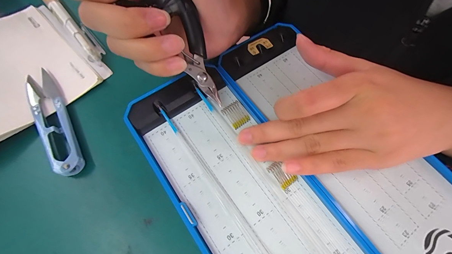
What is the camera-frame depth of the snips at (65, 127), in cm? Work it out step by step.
Opposite edges: (41, 69), (76, 175)
Actual span across the view ≈ 9.1 cm
Span in pixels = √((76 - 41)² + (175 - 69)²) = 112 px
Focal length ≈ 220 px
Distance from the camera = focal length × actual span / span in pixels = 220 × 9.1 / 112 = 17.9 cm
